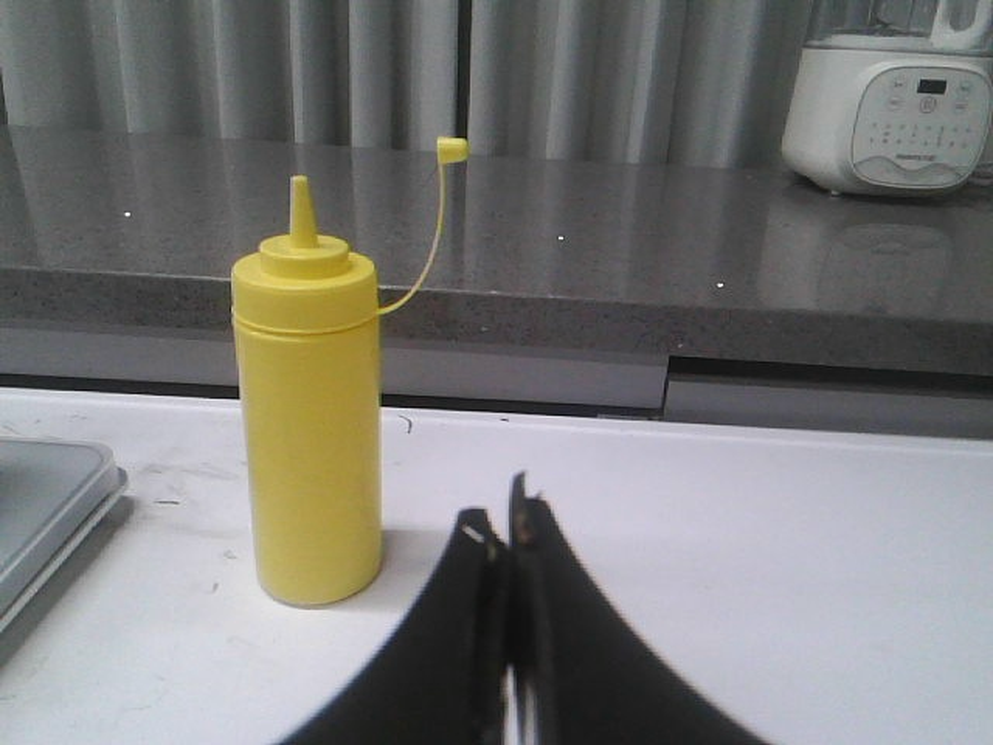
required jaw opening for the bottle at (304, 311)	59 millimeters.
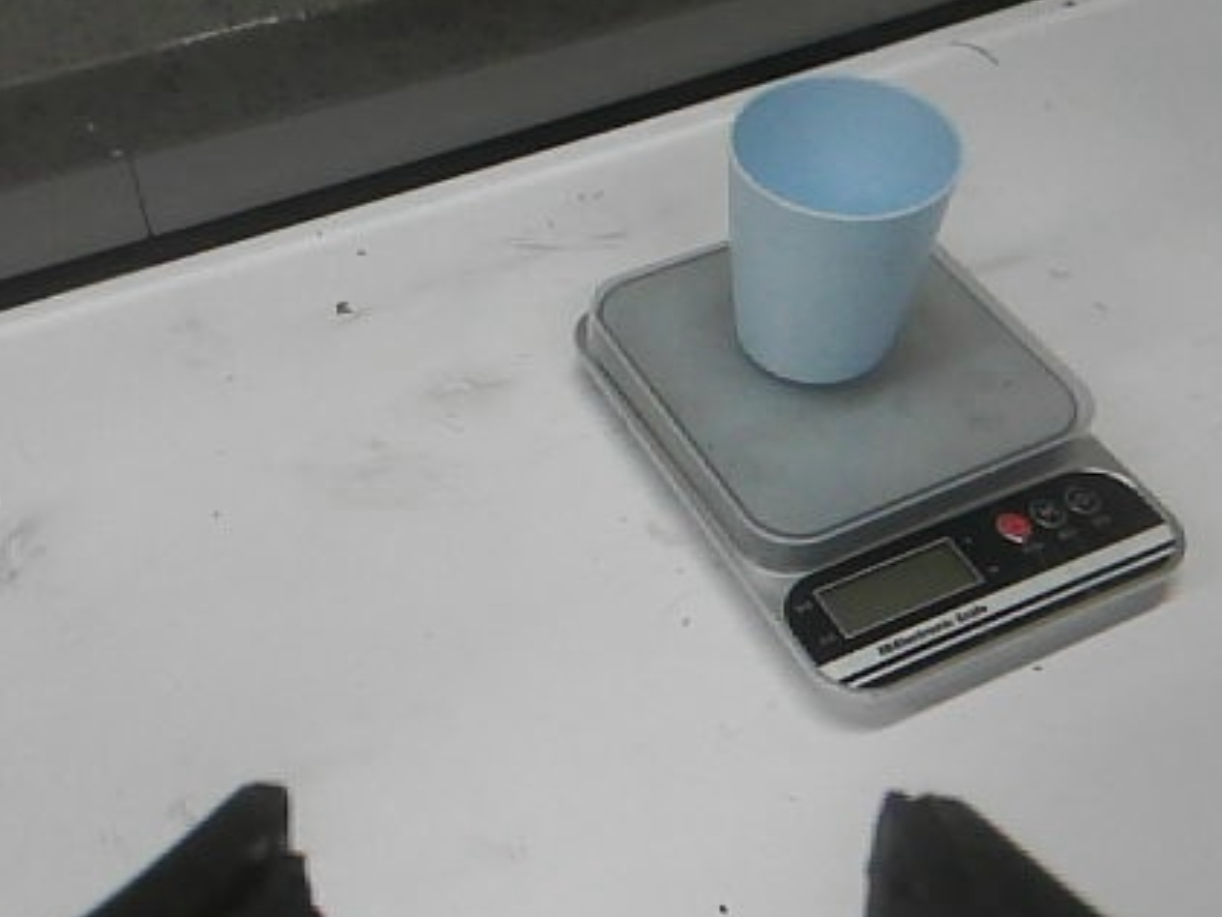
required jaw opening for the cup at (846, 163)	67 millimeters.
